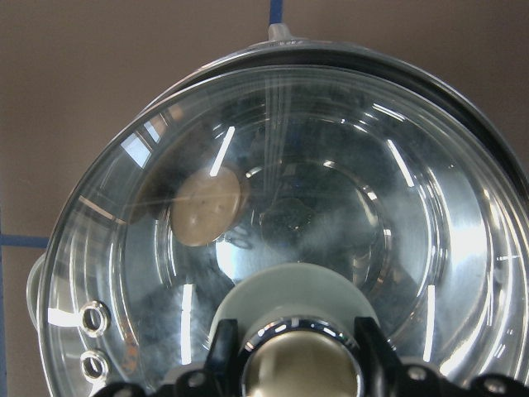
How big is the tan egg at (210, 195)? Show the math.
Real size ≈ 5.7 cm
Endpoints: (188, 245), (223, 167)
Apparent size = sqrt((223 - 188)^2 + (245 - 167)^2) = 85 px
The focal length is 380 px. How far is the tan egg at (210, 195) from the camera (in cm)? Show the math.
Distance from the camera = focal length * real size / apparent size = 380 * 5.7 / 85 = 25.5 cm
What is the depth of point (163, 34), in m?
0.314
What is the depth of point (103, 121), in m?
0.325
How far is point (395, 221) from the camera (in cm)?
25.8
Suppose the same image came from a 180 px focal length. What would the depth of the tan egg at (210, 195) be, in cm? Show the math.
Distance from the camera = focal length * real size / apparent size = 180 * 5.7 / 85 = 12.1 cm
